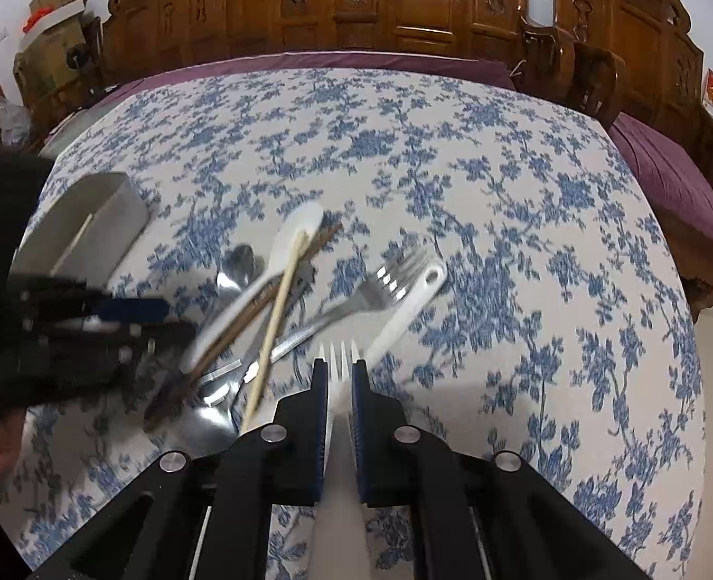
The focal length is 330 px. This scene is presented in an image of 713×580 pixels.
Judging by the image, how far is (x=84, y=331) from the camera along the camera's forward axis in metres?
0.115

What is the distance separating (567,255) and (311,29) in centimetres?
121.3

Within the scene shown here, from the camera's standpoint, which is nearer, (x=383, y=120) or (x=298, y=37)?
(x=383, y=120)

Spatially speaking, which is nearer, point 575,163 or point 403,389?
point 403,389

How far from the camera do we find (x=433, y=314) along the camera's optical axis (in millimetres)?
208

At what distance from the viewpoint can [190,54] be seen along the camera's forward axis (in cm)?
105.7

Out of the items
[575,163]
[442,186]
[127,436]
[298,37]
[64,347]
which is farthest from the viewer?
[298,37]

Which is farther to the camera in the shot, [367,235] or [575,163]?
[575,163]

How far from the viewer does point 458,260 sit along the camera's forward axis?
233mm

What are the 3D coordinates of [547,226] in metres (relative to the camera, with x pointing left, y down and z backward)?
(-0.173, -0.057, -0.253)

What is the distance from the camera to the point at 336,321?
208 mm

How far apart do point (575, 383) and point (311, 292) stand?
19.3 centimetres

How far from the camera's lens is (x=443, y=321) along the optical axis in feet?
0.673

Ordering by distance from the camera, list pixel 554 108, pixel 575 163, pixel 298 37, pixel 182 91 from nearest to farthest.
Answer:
pixel 575 163
pixel 554 108
pixel 182 91
pixel 298 37

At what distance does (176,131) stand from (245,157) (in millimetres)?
189

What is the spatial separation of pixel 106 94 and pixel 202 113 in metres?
1.474

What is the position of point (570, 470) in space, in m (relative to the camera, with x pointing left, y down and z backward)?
(-0.131, 0.108, -0.142)

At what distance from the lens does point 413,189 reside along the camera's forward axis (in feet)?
0.921

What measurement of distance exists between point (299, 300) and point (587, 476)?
226mm

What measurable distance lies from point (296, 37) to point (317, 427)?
133.8cm

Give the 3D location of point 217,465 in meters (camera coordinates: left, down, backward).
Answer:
(0.035, 0.045, -0.069)

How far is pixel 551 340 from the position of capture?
0.192 m

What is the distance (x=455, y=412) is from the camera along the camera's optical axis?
17.1cm
